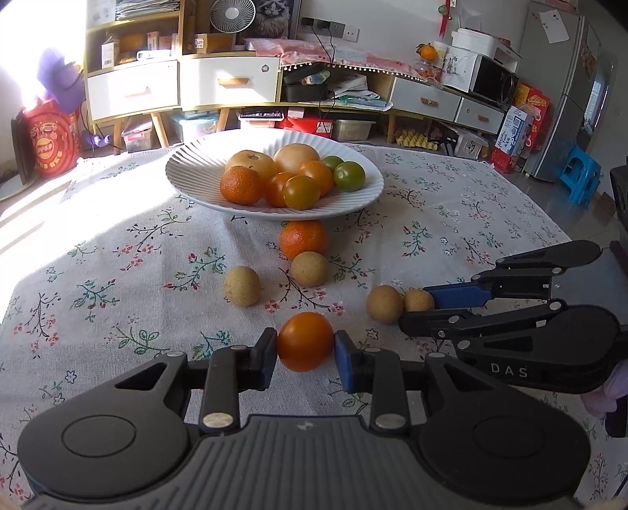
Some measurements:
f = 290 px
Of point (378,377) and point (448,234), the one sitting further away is point (448,234).
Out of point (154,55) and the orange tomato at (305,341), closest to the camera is the orange tomato at (305,341).
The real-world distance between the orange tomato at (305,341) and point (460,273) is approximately 17.2cm.
